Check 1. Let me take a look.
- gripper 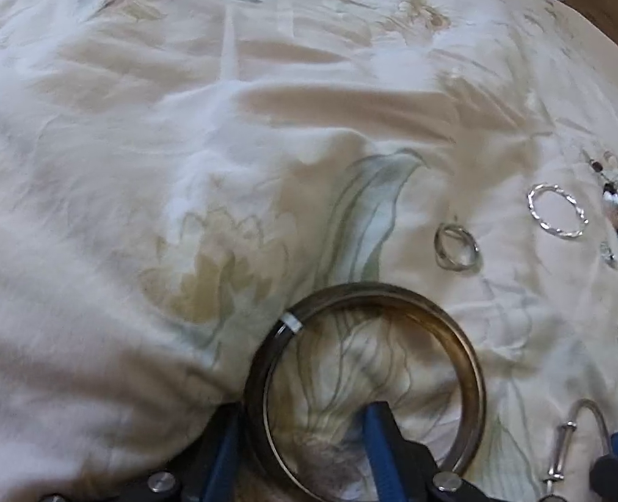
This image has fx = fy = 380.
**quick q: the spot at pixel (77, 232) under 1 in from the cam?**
no

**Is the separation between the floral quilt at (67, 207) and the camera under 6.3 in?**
yes

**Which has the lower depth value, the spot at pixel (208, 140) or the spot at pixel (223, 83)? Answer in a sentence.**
Pretty sure it's the spot at pixel (208, 140).

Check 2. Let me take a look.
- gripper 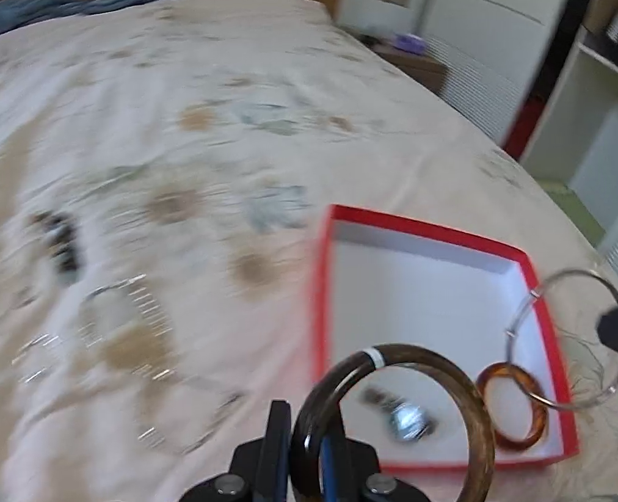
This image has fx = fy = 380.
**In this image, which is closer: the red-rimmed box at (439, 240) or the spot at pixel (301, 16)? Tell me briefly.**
Going with the red-rimmed box at (439, 240).

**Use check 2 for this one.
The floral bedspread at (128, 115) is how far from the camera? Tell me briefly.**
Maybe 18.9 in.

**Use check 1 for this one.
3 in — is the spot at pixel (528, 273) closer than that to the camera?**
no

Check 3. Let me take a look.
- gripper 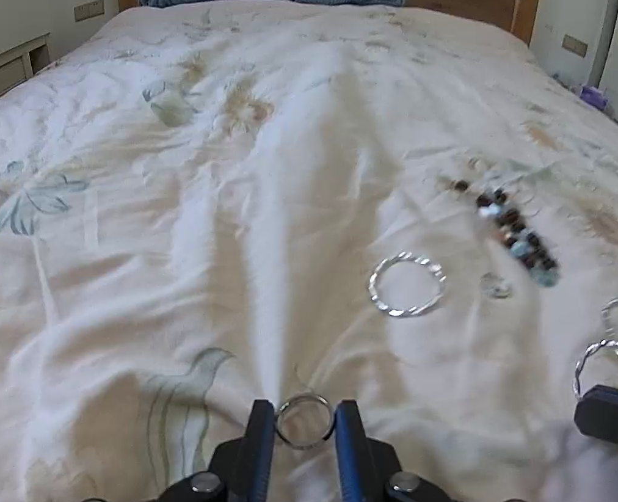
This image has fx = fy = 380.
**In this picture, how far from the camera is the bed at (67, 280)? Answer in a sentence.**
The bed at (67, 280) sits about 6.3 in away.

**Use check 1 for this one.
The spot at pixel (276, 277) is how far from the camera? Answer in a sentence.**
The camera is 3.7 in from the spot at pixel (276, 277).

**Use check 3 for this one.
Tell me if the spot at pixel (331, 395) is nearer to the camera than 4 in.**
no

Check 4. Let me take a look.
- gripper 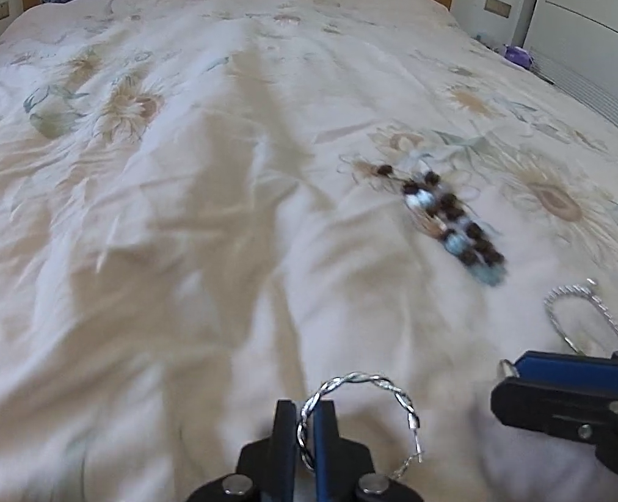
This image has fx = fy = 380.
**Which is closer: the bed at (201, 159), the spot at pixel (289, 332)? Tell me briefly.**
The spot at pixel (289, 332), it seems.

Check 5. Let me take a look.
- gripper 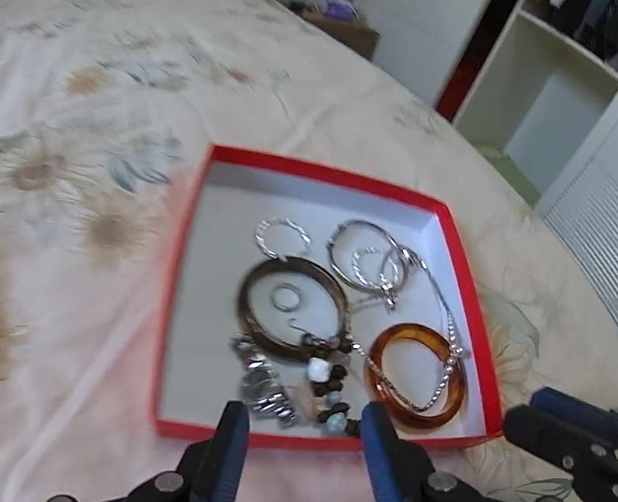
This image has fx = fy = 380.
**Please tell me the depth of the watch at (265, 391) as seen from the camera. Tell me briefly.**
7.9 in from the camera.

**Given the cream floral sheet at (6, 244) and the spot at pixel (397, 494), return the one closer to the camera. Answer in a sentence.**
The spot at pixel (397, 494) is closest.

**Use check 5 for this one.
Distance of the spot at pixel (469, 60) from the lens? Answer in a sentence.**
Its depth is about 50.6 in.

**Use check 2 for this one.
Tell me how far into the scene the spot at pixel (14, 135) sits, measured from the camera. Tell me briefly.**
Around 15.2 in.

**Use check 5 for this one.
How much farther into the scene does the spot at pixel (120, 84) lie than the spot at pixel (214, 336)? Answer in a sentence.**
I'd say 7.1 in.

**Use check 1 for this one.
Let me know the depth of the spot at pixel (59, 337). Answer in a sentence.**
That's 2.5 in.

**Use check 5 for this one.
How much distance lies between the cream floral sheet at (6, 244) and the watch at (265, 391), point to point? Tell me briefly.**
Roughly 8.5 in in a straight line.

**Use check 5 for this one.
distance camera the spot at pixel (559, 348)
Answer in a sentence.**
Its depth is about 11.1 in.

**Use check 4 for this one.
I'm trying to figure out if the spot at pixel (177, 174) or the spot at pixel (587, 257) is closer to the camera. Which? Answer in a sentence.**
The spot at pixel (177, 174) is closer to the camera.

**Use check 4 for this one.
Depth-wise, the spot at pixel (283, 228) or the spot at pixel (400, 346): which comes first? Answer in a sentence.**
It looks like the spot at pixel (400, 346) is nearer.

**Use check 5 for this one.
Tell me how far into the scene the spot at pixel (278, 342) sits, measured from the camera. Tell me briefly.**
Maybe 8.5 in.

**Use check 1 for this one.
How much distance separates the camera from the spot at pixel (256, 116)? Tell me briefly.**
4.7 in or so.

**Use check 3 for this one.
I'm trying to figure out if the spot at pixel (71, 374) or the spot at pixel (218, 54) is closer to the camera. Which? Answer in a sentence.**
The spot at pixel (71, 374) sits closer.

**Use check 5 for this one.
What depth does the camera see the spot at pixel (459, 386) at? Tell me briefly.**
Looks like 9.3 in.

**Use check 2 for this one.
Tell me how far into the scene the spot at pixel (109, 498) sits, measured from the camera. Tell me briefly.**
Estimated at 6.5 in.

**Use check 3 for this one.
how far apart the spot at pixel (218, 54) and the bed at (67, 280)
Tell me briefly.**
roughly 23.5 in

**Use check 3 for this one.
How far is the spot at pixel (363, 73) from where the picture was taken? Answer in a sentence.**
It's about 19.1 in away.

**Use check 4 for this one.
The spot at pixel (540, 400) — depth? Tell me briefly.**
4.0 in, roughly.

